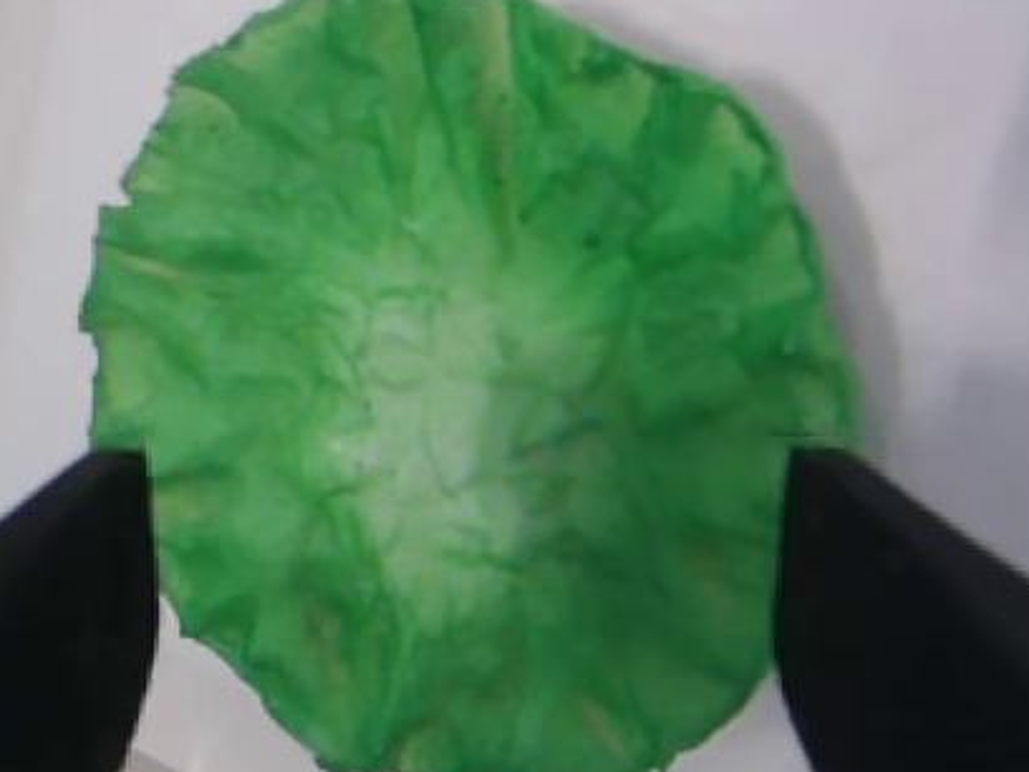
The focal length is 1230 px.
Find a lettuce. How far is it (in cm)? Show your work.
Location: (462, 480)
Edges: (316, 758), (588, 31)
Span in the image = √((588 - 316)² + (758 - 31)²) = 776 px
Real span ≈ 10.8 cm
Distance = focal length · real span / span in the image = 1230 · 10.8 / 776 = 17.1 cm
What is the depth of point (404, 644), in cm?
18.1
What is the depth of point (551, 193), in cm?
17.6
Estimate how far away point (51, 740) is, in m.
0.10
